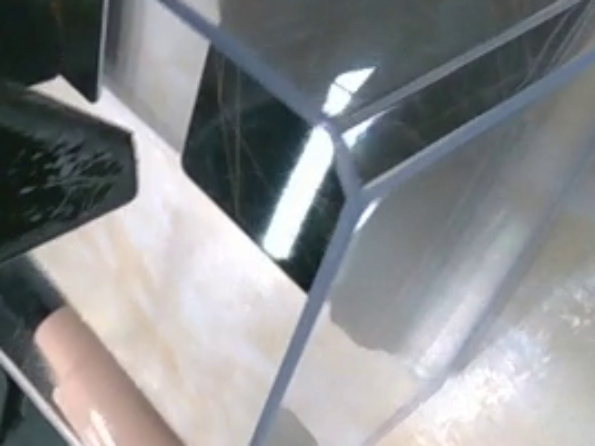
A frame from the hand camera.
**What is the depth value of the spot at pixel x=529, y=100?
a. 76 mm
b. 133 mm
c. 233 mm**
b

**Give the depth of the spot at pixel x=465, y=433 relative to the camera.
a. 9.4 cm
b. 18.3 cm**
b

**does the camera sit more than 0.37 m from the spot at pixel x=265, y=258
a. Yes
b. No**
b

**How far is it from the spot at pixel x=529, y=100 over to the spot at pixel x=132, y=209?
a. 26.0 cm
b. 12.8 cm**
b

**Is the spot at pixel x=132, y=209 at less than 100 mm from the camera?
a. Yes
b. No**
b

